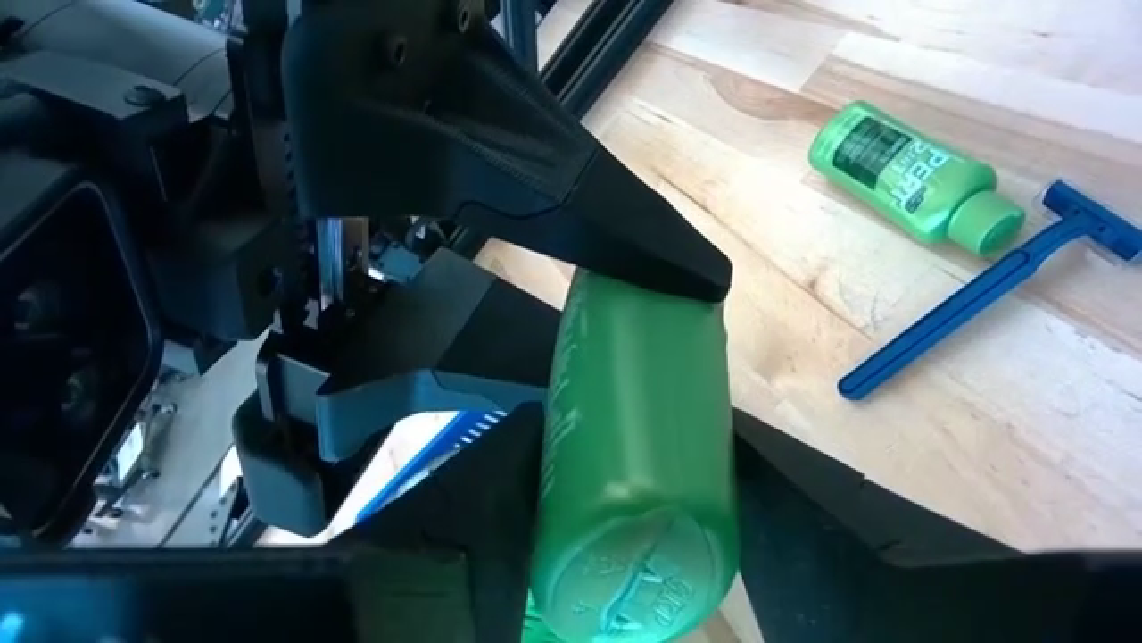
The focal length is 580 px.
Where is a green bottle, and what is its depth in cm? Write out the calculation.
Pixel: (918, 179)
Endpoints: (820, 134), (1015, 234)
Size in pixels = √((1015 − 820)² + (234 − 134)²) = 219 px
Physical size ≈ 9.8 cm
Distance = focal length × physical size ÷ size in pixels = 580 × 9.8 ÷ 219 = 26.0 cm
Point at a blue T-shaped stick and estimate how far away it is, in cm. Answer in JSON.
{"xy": [1089, 220], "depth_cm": 20.6}
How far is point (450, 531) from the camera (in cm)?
6.1
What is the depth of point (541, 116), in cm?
10.8
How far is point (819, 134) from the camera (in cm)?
28.6
